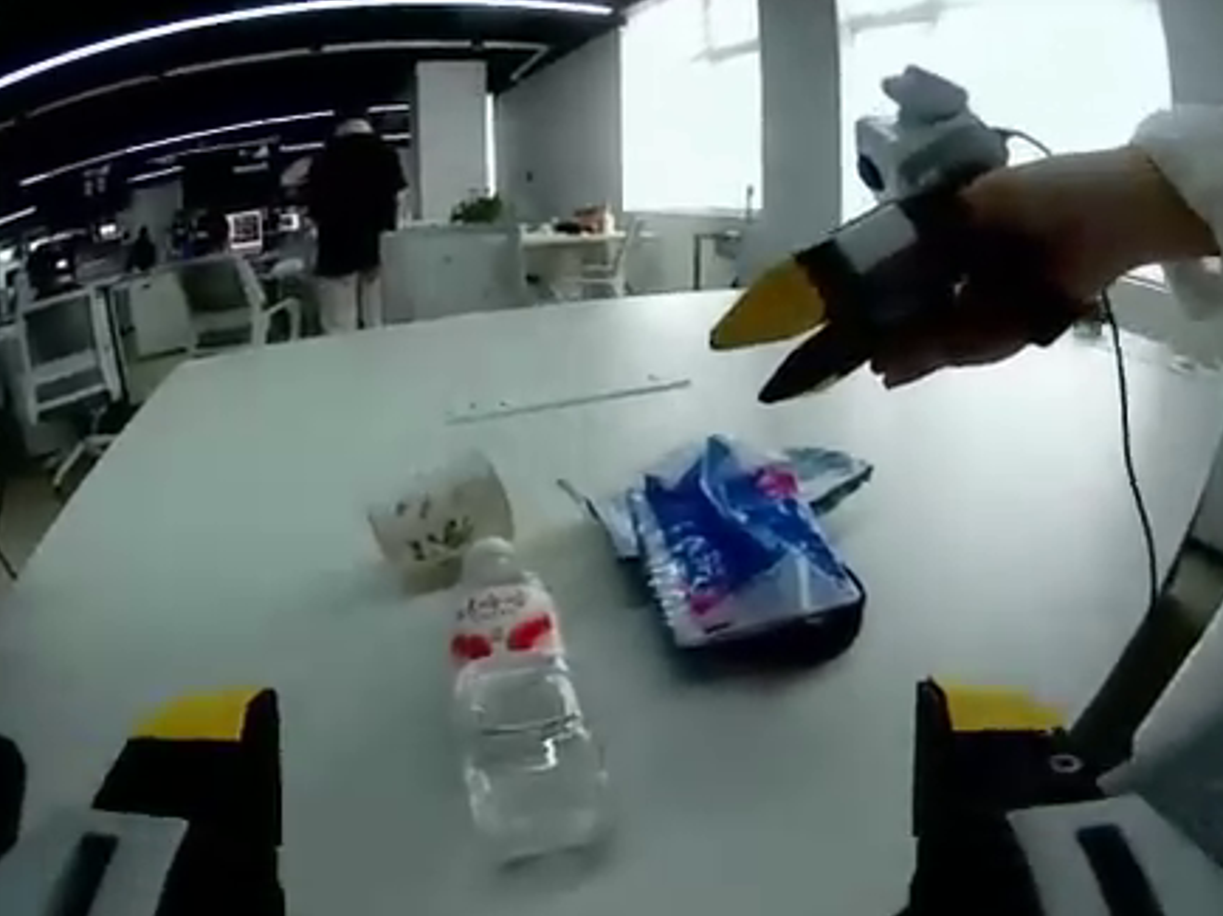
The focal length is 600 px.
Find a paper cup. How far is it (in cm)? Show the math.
Position in the image: (432, 522)
Endpoints: (380, 546), (506, 488)
Apparent size = sqrt((506 - 380)**2 + (546 - 488)**2) = 139 px
Real size ~ 8.7 cm
Distance = focal length * real size / apparent size = 600 * 8.7 / 139 = 37.6 cm
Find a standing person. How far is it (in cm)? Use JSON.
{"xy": [348, 226], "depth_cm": 250.9}
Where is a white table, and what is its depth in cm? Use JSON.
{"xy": [240, 494], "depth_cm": 46.8}
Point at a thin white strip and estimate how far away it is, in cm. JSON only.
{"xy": [573, 401], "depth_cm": 67.6}
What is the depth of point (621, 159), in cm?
456.3
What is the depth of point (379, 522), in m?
0.344
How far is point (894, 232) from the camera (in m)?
0.214
